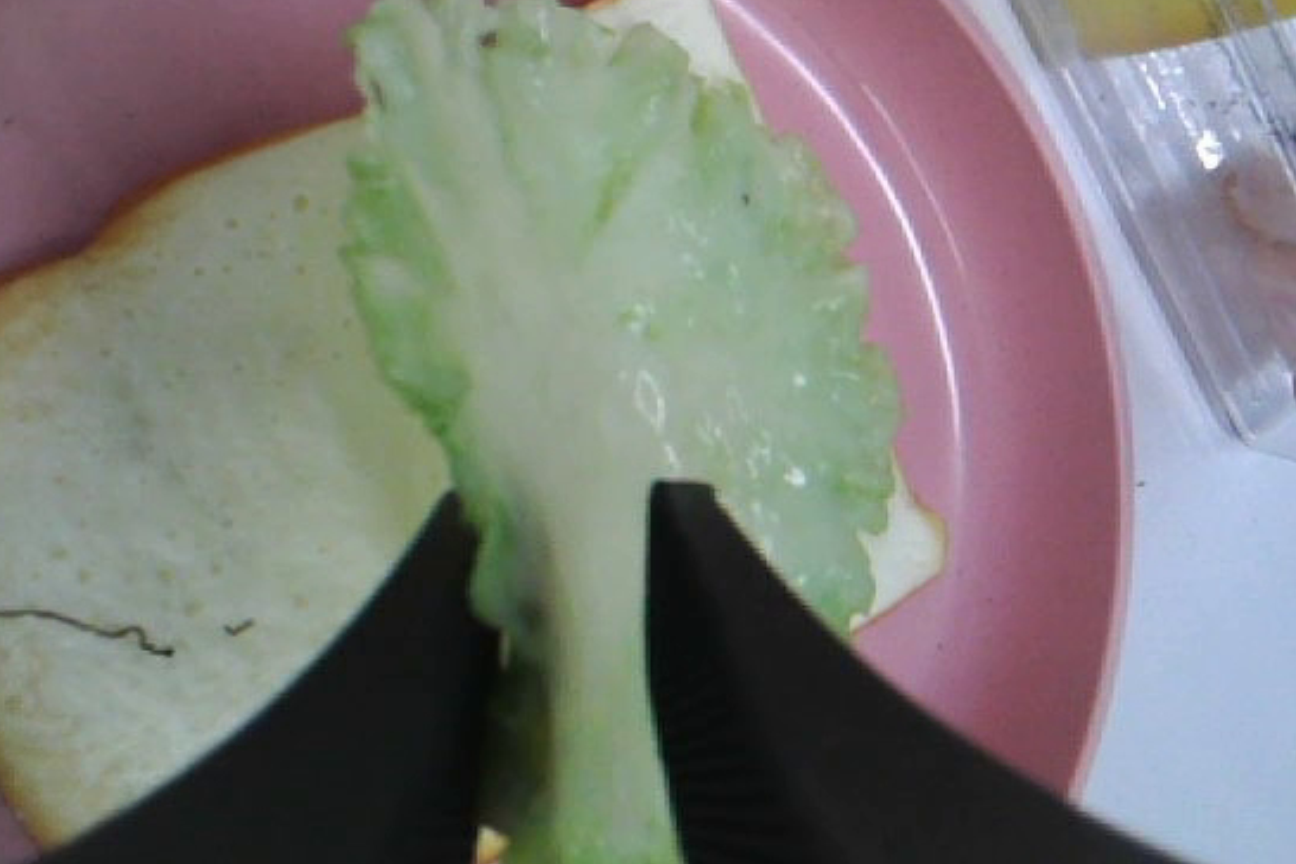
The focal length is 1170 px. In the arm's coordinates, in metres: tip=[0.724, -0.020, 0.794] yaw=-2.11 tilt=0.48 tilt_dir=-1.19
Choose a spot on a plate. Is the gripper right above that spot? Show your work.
Plate: at (117, 3)
Where the gripper would land: (568, 568)
Offset right in the image ≈ -0.047 m
Offset up in the image ≈ 0.066 m
Image right, in the arm's axes = (cos(yaw), sin(yaw)) = (cos(-2.11), sin(-2.11)) = (-0.513, -0.858)
Image up, in the arm's axes = (-sin(yaw), cos(yaw)) = (0.858, -0.513)
Move = offset right × image right + offset up × image up = -0.047 × (-0.513, -0.858) + 0.066 × (0.858, -0.513) = (0.081, 0.006) m
Target = tip + move = (0.724, -0.020) + (0.081, 0.006) = (0.805, -0.014) m
Length of the move = √(0.081² + 0.006²) = 0.081 m
Lined up (within 0.02 m)? 0.081 ≥ 0.02, so no
